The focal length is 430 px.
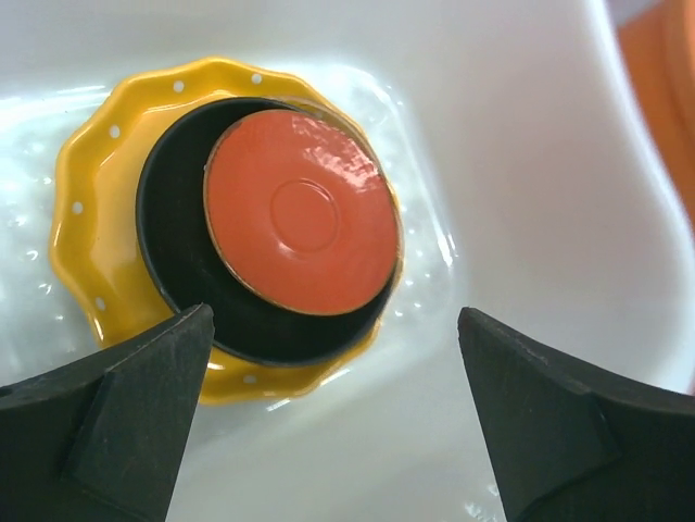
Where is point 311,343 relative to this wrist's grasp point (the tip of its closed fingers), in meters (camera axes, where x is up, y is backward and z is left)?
(-0.023, -0.073, 0.013)

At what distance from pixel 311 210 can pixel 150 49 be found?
12.3cm

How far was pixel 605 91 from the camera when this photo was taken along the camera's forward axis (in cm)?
22.3

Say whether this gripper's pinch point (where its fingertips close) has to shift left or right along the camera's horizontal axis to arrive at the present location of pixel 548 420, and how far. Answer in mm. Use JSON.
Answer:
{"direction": "right", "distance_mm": 44}

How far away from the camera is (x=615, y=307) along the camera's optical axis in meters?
0.224

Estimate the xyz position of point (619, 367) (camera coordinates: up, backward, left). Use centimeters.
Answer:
(-4.9, -20.1, -13.4)

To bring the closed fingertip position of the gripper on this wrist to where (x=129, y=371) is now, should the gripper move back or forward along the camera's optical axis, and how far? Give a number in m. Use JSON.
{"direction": "back", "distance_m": 0.058}

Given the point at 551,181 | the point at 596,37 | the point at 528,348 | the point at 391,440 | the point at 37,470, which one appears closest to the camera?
the point at 37,470

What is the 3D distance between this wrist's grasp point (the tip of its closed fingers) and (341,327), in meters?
0.086

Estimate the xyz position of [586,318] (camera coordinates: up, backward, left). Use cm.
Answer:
(-3.0, -23.5, -13.8)

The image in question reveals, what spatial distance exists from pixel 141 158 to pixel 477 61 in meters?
0.209

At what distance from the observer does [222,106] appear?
23.1cm

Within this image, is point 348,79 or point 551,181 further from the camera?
point 348,79

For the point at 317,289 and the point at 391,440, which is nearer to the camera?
the point at 317,289

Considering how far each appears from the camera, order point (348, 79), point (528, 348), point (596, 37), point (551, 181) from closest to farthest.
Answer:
point (528, 348), point (596, 37), point (551, 181), point (348, 79)

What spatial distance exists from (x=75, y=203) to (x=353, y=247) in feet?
0.472

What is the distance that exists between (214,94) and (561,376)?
235 mm

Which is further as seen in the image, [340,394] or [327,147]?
[340,394]

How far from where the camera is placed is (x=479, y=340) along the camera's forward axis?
12.8cm

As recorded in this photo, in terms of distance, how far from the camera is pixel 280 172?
0.233 meters

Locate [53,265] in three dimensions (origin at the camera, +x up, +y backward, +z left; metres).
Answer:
(0.000, -0.193, 0.131)

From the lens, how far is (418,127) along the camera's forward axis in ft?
1.036

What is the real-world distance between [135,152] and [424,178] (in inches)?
7.87

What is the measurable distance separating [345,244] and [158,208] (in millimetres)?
101

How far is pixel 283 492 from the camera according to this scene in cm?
24.9

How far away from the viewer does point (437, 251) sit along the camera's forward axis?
0.324 m

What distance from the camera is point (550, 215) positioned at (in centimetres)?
26.1
